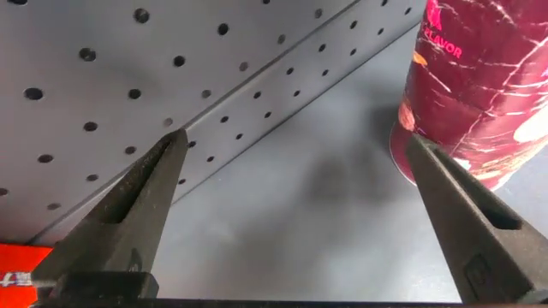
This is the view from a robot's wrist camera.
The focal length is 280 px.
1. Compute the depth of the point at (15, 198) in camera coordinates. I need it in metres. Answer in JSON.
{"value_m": 0.124}
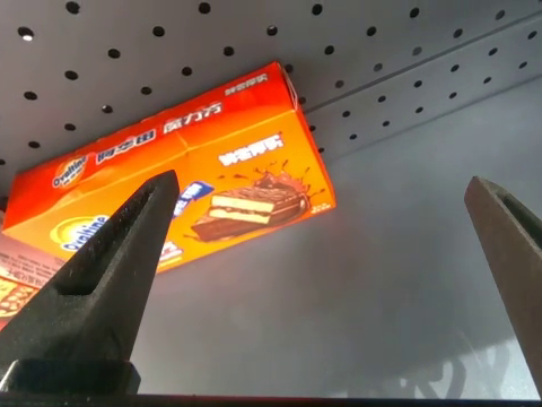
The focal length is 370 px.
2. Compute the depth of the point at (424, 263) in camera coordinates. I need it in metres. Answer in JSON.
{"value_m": 0.218}
